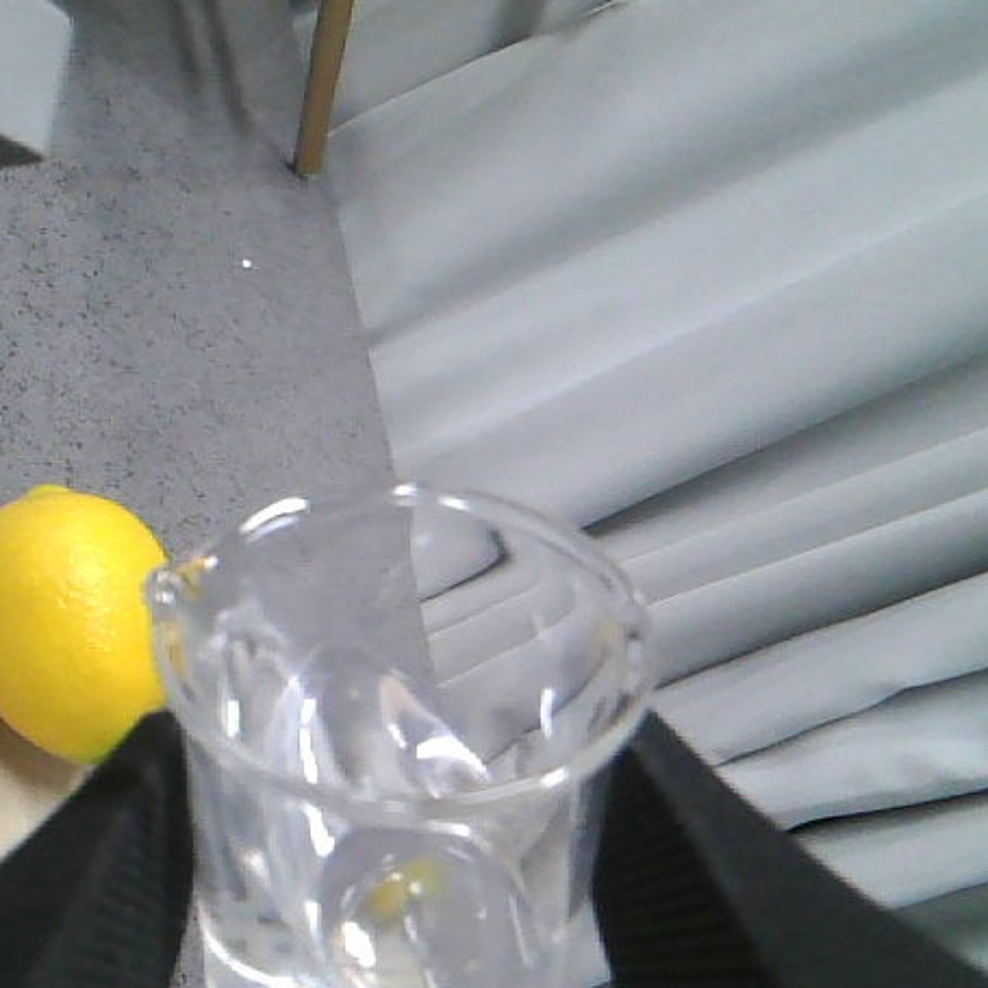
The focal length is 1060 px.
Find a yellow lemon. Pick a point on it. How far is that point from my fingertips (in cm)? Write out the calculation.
Where the fingertips would meet: pixel (414, 787), depth ≈ 11.7 cm
Yellow lemon: pixel (48, 602), depth ≈ 30.8 cm
Ahead = object depth - fingertip depth = 30.8 - 11.7 = 19.1 cm
Right of the fingertips ≈ -10.4 cm
Down from the fingertips ≈ -0.2 cm
Straight-line distance = √(ahead² + right² + down²) = √(19.1² + (-10.4)² + (-0.2)²) = 21.7 cm
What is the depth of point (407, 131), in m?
0.770
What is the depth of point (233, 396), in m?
0.571
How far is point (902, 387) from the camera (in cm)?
59.7
